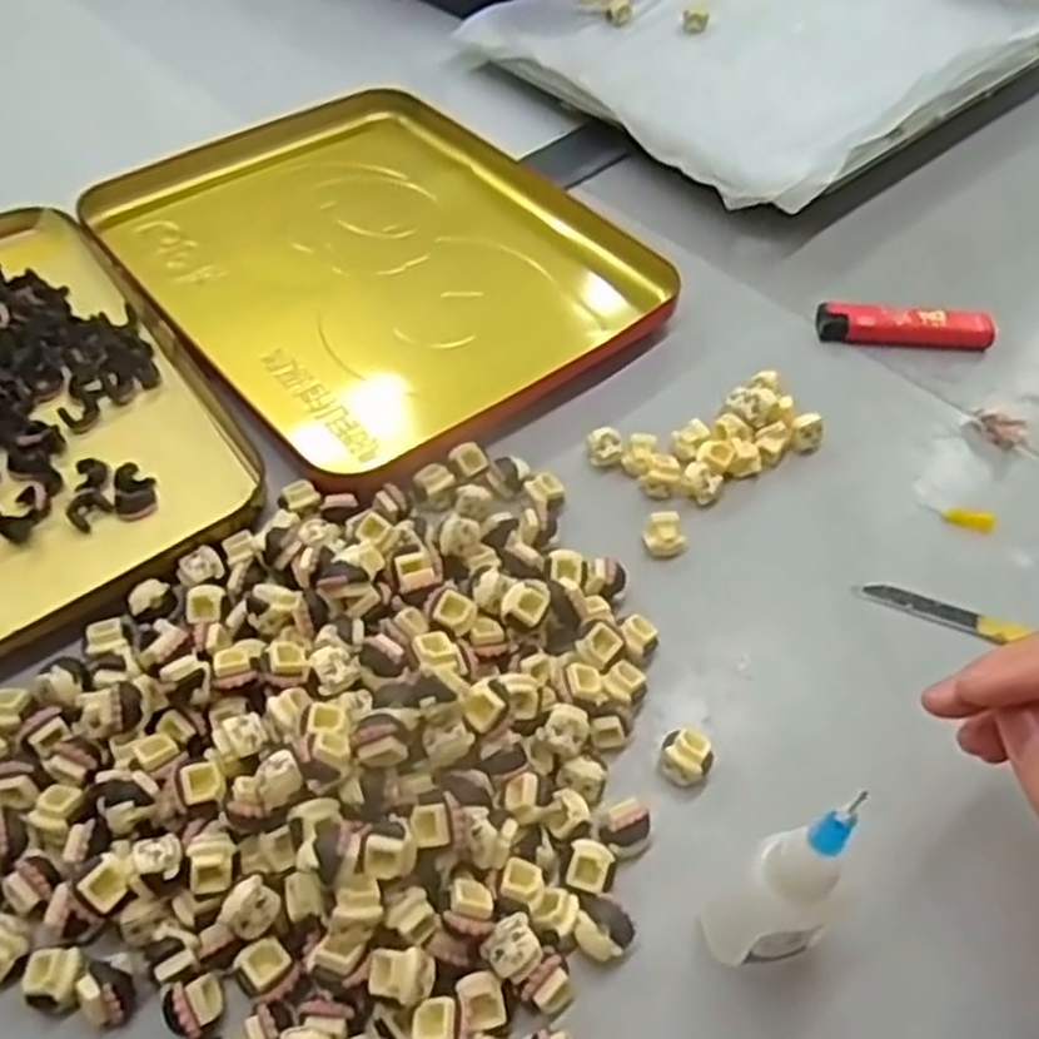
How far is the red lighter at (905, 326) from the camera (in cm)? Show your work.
Edges: (815, 321), (996, 333)
True size ≈ 8.4 cm
Size in the image = √((996 - 815)² + (333 - 321)²) = 181 px
Focal length ≈ 950 px
Distance from the camera = focal length · true size / size in the image = 950 · 8.4 / 181 = 44.1 cm
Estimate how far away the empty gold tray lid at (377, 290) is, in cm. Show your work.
Edges: (80, 200), (679, 290)
True size ≈ 29.6 cm
Size in the image = √((679 - 80)² + (290 - 200)²) = 606 px
Distance from the camera = focal length · true size / size in the image = 950 · 29.6 / 606 = 46.4 cm
